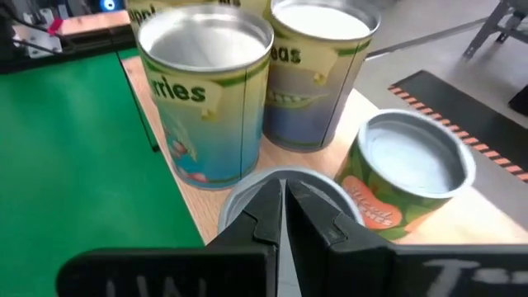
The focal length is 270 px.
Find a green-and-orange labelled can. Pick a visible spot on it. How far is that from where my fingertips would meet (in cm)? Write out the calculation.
Where the fingertips would meet: at (289, 193), depth ≈ 10.9 cm
Green-and-orange labelled can: at (407, 169), depth ≈ 14.9 cm
Forward = object depth − fingertip depth = 14.9 − 10.9 = 4.0 cm
Right of the fingertips ≈ 7.0 cm
Down from the fingertips ≈ -0.6 cm
Total distance = √(forward² + right² + down²) = √(4.0² + 7.0² + (-0.6)²) = 8.1 cm
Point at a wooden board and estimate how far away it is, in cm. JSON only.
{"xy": [468, 222], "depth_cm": 19.0}
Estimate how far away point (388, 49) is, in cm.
237.3
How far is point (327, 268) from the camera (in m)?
0.059
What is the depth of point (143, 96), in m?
0.271
